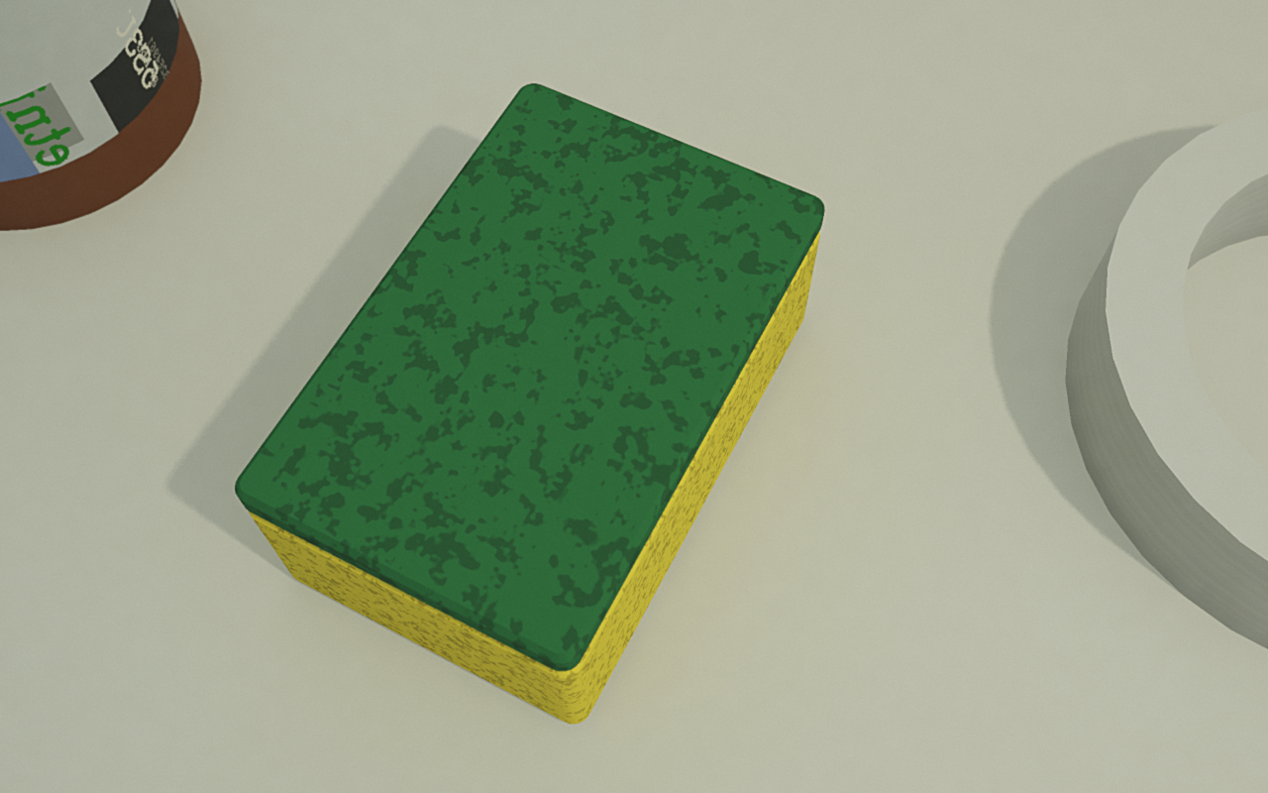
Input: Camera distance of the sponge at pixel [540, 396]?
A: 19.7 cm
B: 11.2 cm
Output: A
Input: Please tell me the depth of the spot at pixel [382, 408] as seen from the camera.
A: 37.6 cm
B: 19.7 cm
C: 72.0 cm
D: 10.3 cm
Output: B
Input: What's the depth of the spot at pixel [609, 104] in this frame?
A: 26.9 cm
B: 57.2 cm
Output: A
